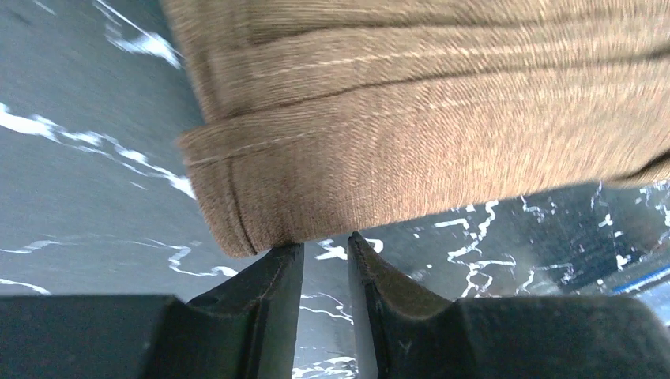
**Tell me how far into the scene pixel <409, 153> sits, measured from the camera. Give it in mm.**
Around 114 millimeters

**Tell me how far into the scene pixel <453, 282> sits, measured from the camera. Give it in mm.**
Around 230 millimeters

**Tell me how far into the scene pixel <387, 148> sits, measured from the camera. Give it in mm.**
Around 110 millimeters

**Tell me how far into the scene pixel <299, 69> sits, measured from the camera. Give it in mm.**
Around 89 millimeters

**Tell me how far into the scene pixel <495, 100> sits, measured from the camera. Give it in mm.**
Around 107 millimeters

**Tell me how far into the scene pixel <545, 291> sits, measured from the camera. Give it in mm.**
Around 299 millimeters

